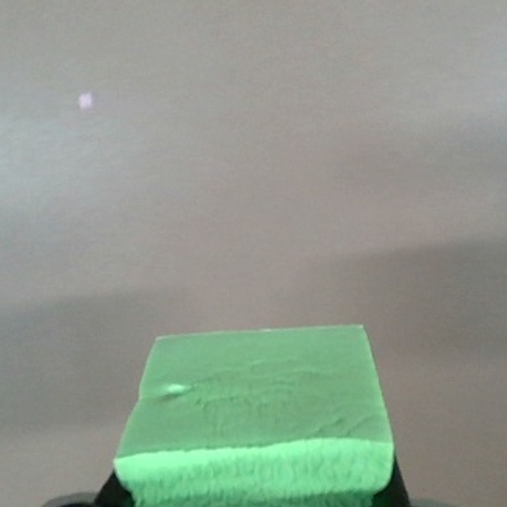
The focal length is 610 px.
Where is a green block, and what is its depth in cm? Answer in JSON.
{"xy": [255, 456], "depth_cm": 13.2}
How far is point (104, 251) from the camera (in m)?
0.35
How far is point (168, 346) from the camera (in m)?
0.17
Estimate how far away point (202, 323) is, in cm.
35.8
